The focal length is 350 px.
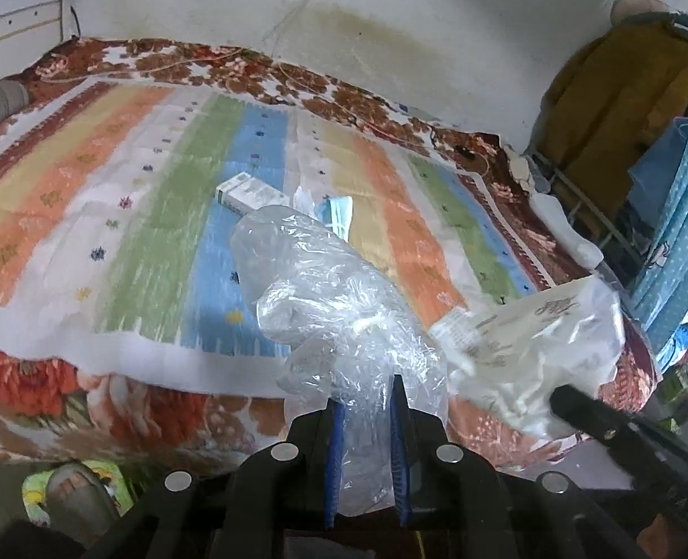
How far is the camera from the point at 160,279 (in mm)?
354

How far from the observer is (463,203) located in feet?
2.994

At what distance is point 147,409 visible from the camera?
0.259 metres

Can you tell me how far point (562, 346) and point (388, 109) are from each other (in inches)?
47.70

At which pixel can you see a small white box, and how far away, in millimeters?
[249,193], 508 millimeters

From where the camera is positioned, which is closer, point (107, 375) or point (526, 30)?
point (107, 375)

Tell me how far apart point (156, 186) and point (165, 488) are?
20.30 inches

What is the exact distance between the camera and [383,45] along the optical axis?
106.9 cm

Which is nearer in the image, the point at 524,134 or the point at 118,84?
the point at 118,84

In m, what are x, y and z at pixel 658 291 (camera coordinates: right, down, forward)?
(0.974, 0.013, 0.740)

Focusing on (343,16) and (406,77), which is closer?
(343,16)

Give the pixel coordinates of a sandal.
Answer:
[74, 495]

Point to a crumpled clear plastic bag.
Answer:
(338, 316)

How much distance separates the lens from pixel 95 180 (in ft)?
1.385

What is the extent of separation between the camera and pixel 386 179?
2.666ft

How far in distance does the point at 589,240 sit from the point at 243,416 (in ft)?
4.202

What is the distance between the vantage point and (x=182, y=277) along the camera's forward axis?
370 millimetres

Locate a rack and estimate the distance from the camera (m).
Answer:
[587, 203], 1.056 m

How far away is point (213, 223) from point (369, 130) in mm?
768

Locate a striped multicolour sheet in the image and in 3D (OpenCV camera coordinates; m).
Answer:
[137, 226], at (-0.274, -0.074, 0.395)

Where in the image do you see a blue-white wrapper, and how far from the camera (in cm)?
[335,213], 47.1 cm

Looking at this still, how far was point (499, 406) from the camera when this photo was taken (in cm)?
17.6

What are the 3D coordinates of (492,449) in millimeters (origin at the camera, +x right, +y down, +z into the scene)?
(207, 237, 407)
